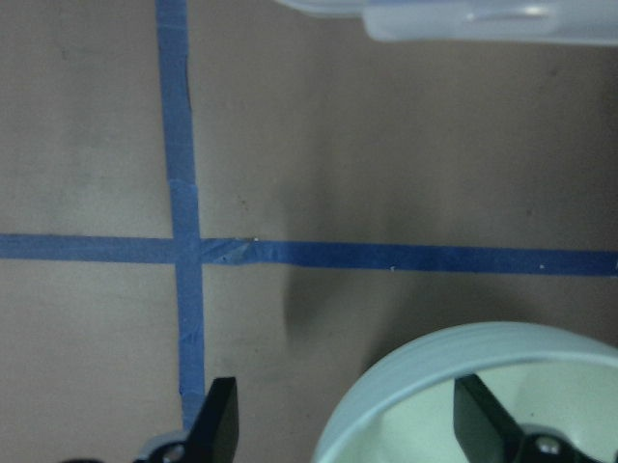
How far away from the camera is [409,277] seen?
0.17m

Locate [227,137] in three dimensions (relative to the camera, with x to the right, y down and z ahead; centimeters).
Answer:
(-2.9, -3.2, 15.4)

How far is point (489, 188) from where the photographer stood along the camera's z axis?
0.514ft

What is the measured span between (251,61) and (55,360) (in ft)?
0.46

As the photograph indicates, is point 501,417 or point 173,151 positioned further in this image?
point 173,151

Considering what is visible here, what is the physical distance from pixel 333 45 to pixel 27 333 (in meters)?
0.16

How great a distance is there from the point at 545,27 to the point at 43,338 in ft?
0.64

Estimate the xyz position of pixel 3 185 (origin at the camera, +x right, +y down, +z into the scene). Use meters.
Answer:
(-0.110, -0.016, 0.160)

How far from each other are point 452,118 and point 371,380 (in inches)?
3.73

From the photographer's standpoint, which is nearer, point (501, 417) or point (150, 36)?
point (501, 417)

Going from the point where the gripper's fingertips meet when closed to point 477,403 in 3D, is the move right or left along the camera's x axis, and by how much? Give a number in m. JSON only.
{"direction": "right", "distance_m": 0.036}

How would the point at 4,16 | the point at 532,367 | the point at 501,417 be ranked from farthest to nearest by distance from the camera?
the point at 532,367
the point at 4,16
the point at 501,417

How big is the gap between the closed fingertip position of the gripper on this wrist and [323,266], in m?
0.05

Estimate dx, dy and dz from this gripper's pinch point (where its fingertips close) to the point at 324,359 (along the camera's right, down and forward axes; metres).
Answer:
(-0.006, -0.007, 0.018)

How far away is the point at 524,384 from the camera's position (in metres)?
0.17

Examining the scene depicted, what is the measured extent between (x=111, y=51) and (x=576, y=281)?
18.2 cm

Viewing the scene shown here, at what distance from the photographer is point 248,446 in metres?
0.19

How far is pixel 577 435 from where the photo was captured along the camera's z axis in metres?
0.17

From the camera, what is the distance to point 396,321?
0.566 ft

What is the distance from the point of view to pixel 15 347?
18.0 centimetres

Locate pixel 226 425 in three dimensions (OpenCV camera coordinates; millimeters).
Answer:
(-25, 56, 130)

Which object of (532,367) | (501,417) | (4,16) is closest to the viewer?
(501,417)

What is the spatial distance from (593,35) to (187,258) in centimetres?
13.7

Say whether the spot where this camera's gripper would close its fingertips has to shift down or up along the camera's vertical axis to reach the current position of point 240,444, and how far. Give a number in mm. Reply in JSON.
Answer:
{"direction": "down", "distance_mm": 33}

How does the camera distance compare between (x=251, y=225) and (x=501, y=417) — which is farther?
(x=251, y=225)

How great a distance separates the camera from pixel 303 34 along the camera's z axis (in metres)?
0.14

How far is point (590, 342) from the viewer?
0.16m
